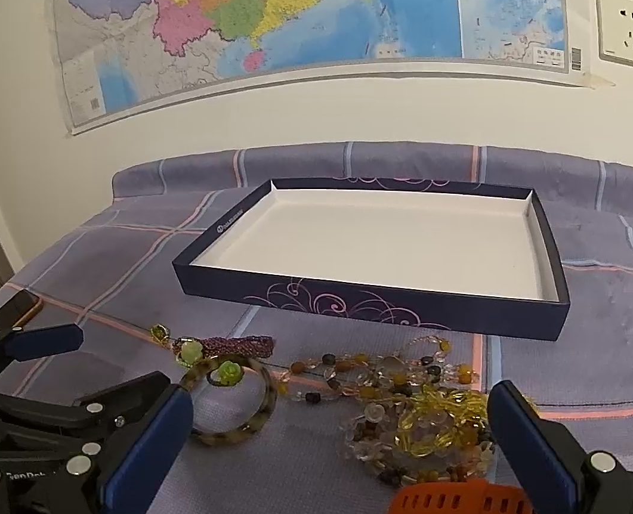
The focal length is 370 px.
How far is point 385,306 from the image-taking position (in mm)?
231

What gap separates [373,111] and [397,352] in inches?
13.61

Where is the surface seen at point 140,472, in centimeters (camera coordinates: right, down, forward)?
(-4.3, 5.1, 6.9)

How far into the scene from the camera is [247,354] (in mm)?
231

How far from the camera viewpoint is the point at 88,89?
0.594 meters

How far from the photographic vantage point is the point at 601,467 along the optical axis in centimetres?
5.2

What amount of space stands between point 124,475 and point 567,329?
254 millimetres

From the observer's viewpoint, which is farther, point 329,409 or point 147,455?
point 329,409

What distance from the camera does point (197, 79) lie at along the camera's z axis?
51.0cm

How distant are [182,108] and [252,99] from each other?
5.36 inches

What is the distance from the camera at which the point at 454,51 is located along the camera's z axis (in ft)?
1.213

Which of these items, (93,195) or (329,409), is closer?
(329,409)

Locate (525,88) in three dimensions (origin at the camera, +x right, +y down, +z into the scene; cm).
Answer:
(25.0, -21.2, 36.0)

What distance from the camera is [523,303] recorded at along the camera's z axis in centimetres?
19.1

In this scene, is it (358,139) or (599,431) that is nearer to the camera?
(599,431)

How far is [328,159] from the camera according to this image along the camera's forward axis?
0.484m

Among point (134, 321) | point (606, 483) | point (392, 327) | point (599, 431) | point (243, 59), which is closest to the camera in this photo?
point (606, 483)

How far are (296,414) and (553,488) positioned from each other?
15.0 centimetres

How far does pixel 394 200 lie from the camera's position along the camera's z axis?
1.257 feet

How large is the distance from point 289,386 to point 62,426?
0.133 m

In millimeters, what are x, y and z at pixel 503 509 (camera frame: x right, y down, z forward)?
(55, 74, 79)

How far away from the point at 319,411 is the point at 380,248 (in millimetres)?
170

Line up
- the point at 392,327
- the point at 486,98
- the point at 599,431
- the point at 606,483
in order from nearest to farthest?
the point at 606,483
the point at 599,431
the point at 392,327
the point at 486,98
